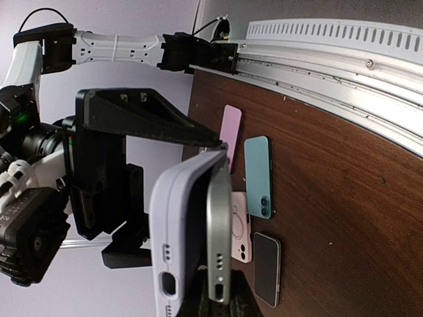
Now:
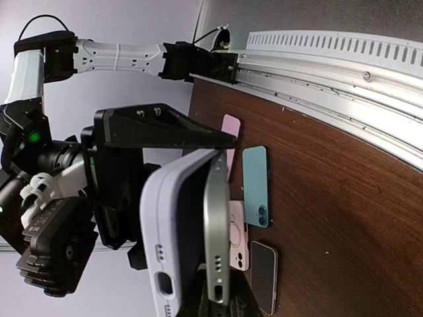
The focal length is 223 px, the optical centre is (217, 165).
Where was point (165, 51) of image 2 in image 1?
[164, 41]
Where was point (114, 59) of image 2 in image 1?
[111, 49]
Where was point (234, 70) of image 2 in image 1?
[235, 61]
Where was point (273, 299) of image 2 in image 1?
[276, 291]
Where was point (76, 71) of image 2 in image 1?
[74, 62]
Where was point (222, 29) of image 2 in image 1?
[221, 19]
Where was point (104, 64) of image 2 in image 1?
[102, 55]
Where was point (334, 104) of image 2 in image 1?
[336, 93]
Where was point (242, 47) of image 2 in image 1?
[242, 37]
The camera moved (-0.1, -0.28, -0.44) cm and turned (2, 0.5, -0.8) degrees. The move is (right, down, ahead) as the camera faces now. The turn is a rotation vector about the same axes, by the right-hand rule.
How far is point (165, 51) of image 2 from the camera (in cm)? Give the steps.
Match in image 1: (164, 41)
Lens distortion: too large to triangulate
Depth ≈ 41.5 cm
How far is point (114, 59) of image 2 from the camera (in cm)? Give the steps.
Match in image 1: (111, 49)
Lens distortion: too large to triangulate
Depth ≈ 37.6 cm
